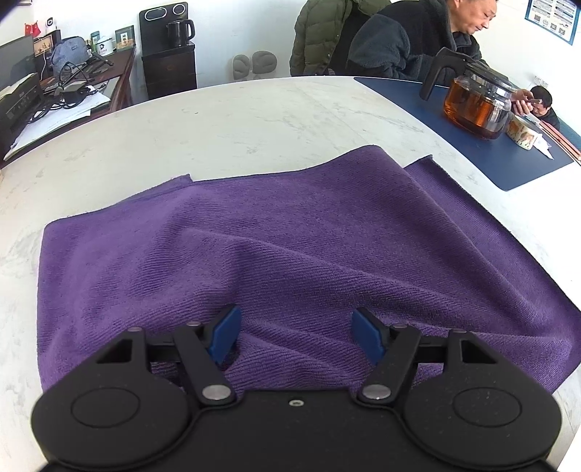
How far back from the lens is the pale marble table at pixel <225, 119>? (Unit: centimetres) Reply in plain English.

It's roughly 31.8 centimeters from the lens.

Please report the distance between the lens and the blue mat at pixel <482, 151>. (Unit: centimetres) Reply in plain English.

I'd estimate 34.8 centimeters.

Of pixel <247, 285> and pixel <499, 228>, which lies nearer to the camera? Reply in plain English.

Pixel <247, 285>.

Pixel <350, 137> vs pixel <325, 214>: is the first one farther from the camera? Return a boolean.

true

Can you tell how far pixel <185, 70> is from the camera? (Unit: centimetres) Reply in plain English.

Maybe 124.3 centimeters.

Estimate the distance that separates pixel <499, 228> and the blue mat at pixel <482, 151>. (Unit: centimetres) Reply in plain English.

~22.0 centimeters

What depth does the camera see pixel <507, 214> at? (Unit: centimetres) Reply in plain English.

Somewhere near 25.4 centimeters.

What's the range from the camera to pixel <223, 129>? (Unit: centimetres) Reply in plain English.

Pixel <223, 129> sits about 30.0 centimeters away.

